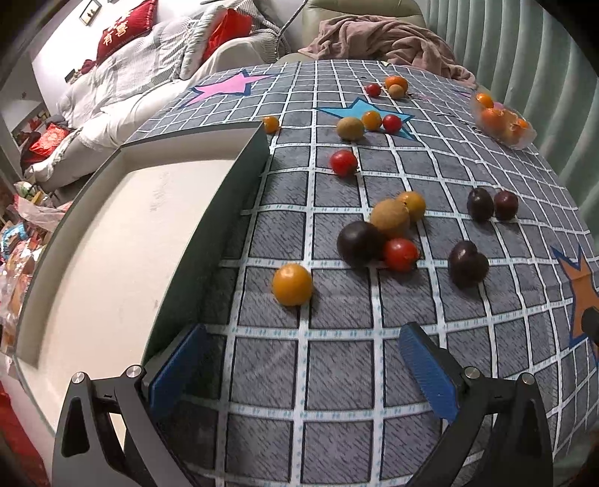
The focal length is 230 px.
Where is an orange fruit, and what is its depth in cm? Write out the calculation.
Position in the image: (292, 284)
Opposite edges: (292, 262), (292, 307)
Span in pixels = 307 - 262 = 45 px
Actual span ≈ 2.3 cm
Distance from the camera = focal length × actual span / span in pixels = 230 × 2.3 / 45 = 11.8 cm
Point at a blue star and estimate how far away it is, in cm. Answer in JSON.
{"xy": [352, 110], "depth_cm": 24.7}
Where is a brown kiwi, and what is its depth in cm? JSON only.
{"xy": [389, 217], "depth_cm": 12.7}
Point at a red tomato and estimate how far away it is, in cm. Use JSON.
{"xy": [400, 254], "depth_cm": 11.9}
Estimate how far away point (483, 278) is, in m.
0.107
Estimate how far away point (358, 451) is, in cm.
8.0
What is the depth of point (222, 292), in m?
0.130
